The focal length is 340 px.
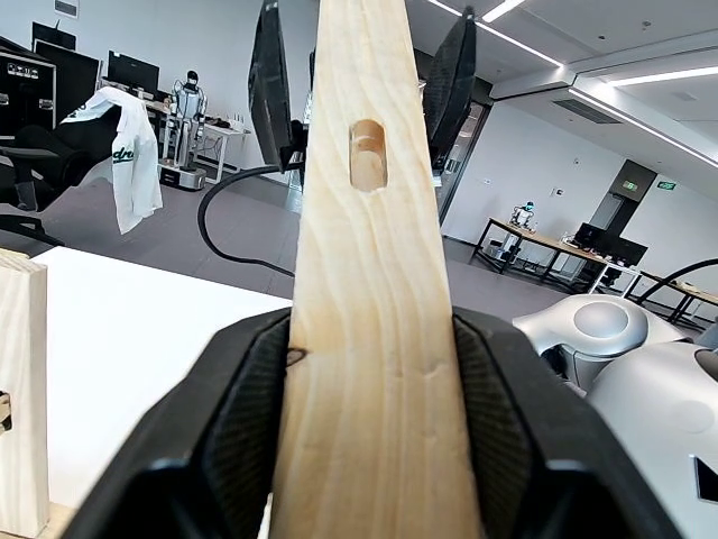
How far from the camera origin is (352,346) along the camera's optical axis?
0.258 feet

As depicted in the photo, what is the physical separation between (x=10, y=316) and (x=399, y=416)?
0.285 m

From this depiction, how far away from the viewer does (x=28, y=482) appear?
0.827 ft

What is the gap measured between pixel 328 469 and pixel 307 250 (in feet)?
0.171

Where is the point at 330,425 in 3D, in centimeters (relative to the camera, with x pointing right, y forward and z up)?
(-0.8, 7.1, -2.7)

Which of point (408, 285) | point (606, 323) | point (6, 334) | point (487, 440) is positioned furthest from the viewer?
point (606, 323)

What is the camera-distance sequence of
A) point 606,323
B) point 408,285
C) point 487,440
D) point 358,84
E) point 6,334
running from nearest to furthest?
point 487,440, point 408,285, point 358,84, point 6,334, point 606,323

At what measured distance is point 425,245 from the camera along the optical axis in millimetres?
93

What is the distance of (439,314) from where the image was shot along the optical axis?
84mm

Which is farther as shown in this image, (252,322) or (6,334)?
(6,334)

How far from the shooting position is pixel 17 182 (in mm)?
1427

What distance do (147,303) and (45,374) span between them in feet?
1.252

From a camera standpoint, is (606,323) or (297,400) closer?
(297,400)

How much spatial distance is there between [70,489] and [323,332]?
0.404m

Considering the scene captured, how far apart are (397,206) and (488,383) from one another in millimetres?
56

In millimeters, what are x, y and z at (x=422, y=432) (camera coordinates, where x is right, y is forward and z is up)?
(12, 71, -29)

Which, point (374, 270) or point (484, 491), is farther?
point (374, 270)

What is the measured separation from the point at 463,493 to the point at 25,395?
0.314 metres

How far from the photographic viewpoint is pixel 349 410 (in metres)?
0.072

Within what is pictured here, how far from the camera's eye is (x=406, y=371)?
0.077m

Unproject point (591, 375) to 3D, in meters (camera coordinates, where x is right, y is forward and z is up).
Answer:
(0.188, 0.285, -0.068)

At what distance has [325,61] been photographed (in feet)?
0.402

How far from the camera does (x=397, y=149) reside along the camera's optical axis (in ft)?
0.352
